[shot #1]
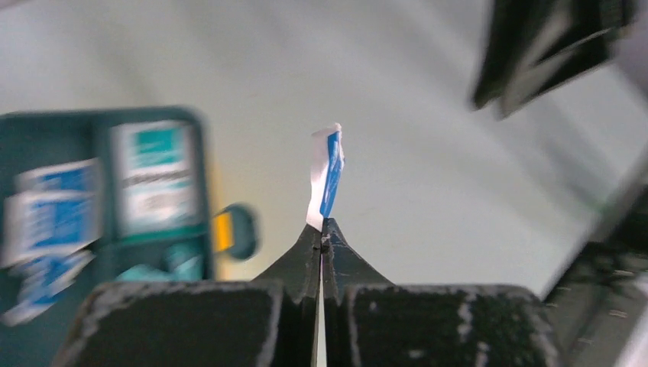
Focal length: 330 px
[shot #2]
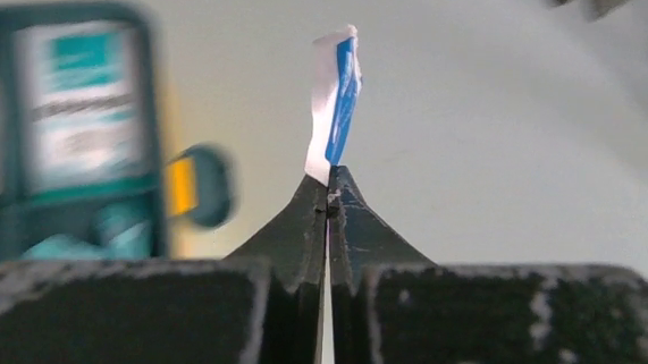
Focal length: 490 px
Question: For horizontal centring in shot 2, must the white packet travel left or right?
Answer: right

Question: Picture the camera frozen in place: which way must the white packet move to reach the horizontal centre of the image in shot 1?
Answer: right

